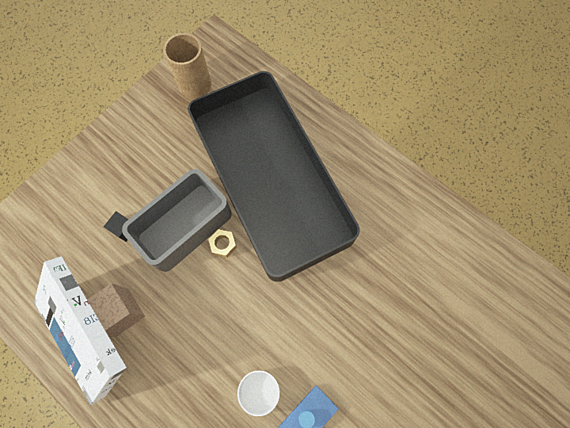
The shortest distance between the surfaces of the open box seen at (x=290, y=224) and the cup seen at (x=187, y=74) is 28 mm.
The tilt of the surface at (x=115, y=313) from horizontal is 0°.
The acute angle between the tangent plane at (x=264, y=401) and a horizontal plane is 0°.
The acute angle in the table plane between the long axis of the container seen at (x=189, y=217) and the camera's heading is 48°.
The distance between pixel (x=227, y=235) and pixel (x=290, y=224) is 88 mm.
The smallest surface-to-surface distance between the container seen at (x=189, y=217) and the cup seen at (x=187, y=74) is 140 mm.
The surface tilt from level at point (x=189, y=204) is 0°.
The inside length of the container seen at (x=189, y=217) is 114 mm.
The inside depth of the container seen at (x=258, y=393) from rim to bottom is 16 mm.
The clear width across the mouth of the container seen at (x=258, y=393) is 47 mm.
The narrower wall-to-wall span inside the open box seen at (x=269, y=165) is 126 mm.
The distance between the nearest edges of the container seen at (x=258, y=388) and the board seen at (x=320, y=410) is 20 mm.
